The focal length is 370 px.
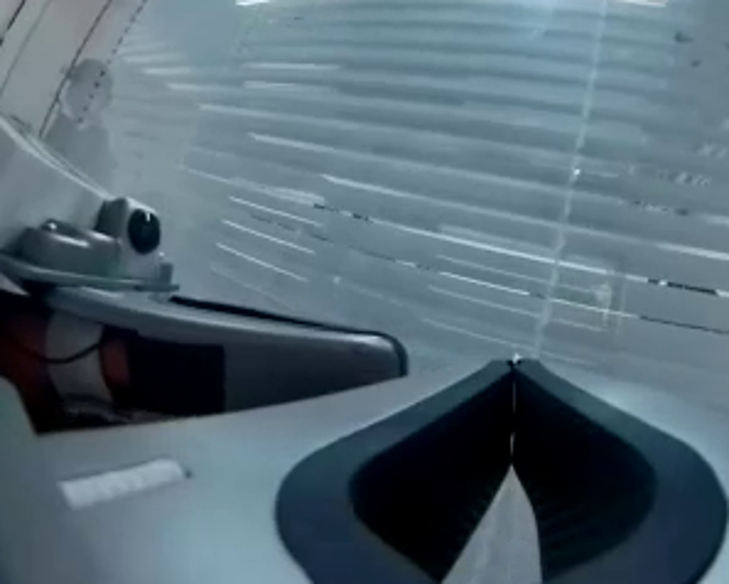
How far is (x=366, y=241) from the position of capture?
26.2 centimetres

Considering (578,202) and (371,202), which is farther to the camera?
(371,202)

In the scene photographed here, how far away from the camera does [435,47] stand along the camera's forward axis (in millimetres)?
244

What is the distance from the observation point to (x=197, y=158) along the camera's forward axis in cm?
37.2

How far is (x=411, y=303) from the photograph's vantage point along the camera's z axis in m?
0.24

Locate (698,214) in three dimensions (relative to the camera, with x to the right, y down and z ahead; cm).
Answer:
(18.4, -3.3, 14.9)

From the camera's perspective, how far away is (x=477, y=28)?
0.743 ft

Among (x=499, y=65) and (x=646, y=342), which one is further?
(x=499, y=65)

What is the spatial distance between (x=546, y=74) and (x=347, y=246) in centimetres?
18.5

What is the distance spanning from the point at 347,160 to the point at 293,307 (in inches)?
4.51

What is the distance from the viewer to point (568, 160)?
0.628 ft

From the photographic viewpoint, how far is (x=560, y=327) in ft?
0.63

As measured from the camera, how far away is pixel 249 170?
12.98 inches

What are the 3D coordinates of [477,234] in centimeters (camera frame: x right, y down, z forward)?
(6.8, -3.4, 22.1)

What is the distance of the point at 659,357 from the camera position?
0.536 ft

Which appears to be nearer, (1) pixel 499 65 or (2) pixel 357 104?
(1) pixel 499 65

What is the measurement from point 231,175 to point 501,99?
247 mm

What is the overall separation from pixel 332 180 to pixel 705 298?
0.26 meters

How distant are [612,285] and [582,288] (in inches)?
0.67

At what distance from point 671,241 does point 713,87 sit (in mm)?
113

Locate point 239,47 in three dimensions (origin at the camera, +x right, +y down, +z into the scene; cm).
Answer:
(-15.6, -24.9, 36.7)
